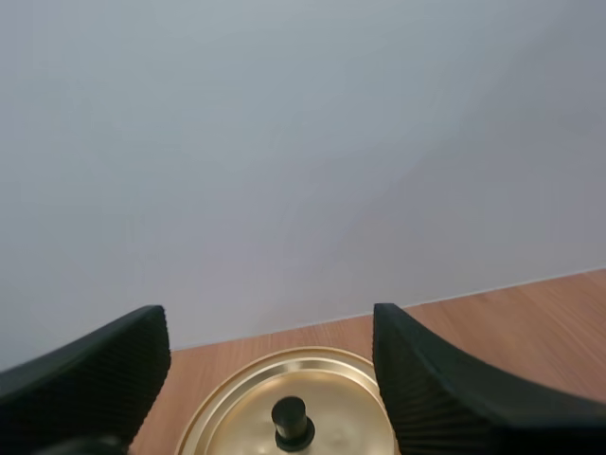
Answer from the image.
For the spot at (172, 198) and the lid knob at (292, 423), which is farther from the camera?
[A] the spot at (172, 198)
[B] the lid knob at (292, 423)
A

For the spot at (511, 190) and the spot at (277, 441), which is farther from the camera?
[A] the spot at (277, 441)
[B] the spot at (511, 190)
B

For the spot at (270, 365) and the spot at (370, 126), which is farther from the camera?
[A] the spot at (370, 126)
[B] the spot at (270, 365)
A

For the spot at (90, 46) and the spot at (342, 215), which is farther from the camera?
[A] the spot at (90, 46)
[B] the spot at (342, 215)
B

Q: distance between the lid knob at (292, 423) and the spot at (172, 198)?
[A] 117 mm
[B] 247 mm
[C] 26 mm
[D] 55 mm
B

